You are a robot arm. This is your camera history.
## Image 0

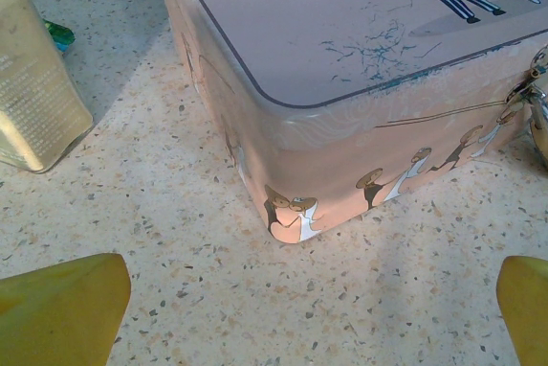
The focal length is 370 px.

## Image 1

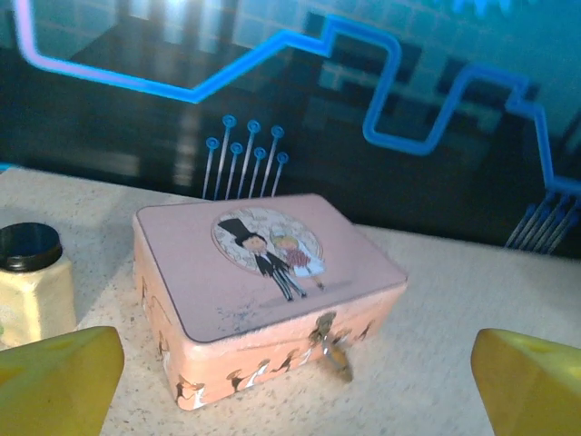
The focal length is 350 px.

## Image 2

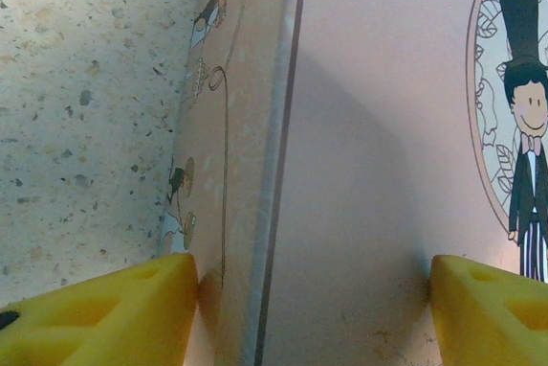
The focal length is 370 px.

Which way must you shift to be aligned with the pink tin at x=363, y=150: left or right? Should be right.
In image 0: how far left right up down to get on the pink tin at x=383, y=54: I'd say 0.024 meters to the right and 0.041 meters up.
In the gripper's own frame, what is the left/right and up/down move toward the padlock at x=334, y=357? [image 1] 0.038 meters to the right and 0.203 meters down to line up with the padlock at x=334, y=357.
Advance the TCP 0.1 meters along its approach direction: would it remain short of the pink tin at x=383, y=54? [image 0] No.
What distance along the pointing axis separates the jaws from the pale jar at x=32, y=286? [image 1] About 0.129 meters along the axis.
